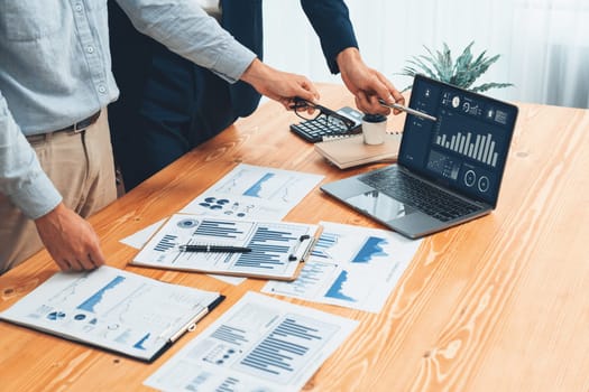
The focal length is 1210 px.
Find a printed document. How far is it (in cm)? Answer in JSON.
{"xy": [350, 268], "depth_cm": 210.5}
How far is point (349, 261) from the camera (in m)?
2.126
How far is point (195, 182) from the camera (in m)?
2.448
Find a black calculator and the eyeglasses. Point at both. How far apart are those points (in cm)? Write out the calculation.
Black calculator: at (328, 126), depth ≈ 264.7 cm
Eyeglasses: at (321, 114), depth ≈ 270.5 cm
Difference across the image ≈ 3.1 cm
Depth difference = 270.5 − 264.7 = 5.8 cm
Straight-line distance = √(difference across the image² + depth difference²) = √(3.1² + 5.8²) = 6.6 cm
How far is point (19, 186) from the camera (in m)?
2.130
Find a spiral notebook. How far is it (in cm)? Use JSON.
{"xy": [358, 150], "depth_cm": 248.8}
